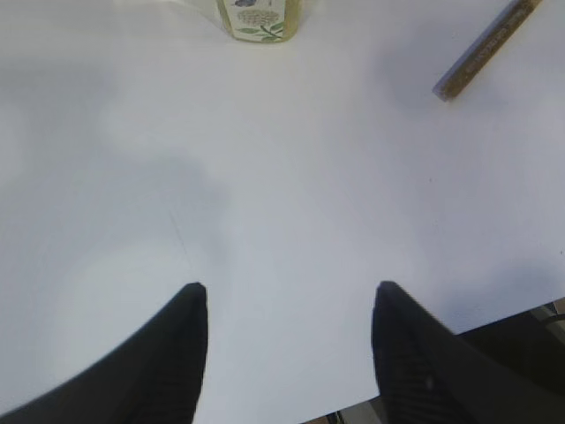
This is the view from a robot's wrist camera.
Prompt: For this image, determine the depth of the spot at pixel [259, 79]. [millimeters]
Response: Looks like 340 millimeters.

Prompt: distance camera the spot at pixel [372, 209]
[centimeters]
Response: Approximately 33.9 centimeters.

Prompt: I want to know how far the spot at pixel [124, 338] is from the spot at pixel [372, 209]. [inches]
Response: Just about 8.5 inches.

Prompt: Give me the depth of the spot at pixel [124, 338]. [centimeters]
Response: Maybe 33.5 centimeters.

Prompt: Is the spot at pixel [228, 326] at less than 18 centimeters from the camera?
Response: no

